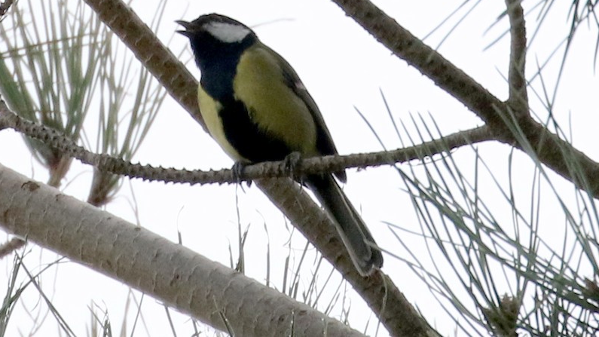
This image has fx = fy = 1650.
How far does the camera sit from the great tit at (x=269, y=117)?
Looks like 82.2 cm.
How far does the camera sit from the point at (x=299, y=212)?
Looks like 72.4 cm.
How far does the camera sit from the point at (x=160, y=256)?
Looks like 66.8 cm.
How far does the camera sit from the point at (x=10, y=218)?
Looks like 69.4 cm.
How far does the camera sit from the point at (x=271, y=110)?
Looks like 82.4 cm.
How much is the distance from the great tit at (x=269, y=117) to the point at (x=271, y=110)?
Best guess: 0.4 cm.
